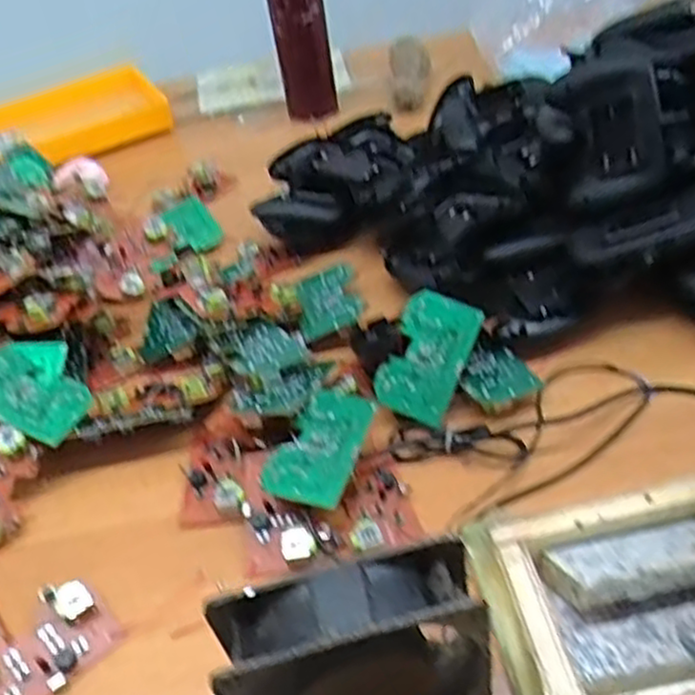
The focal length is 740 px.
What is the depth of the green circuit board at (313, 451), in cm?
50.3
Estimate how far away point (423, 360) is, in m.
0.542
